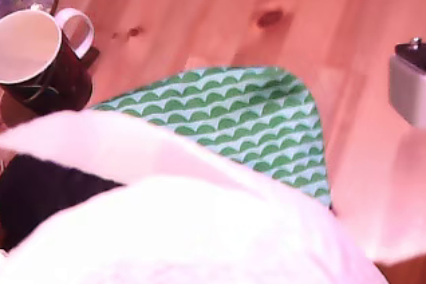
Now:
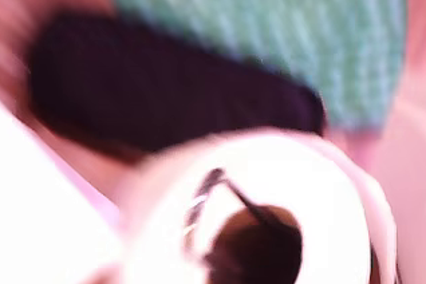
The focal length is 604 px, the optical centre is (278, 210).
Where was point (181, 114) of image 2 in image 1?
hidden
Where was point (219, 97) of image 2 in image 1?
hidden
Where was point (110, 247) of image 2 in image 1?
out of view
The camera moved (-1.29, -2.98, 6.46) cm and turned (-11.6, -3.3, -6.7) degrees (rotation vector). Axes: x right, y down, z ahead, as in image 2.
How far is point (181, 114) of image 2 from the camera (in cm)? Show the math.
In image 1: hidden, so can't triangulate
Estimated depth ≈ 43.0 cm
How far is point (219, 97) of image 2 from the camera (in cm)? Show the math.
In image 1: hidden, so can't triangulate
Estimated depth ≈ 42.4 cm
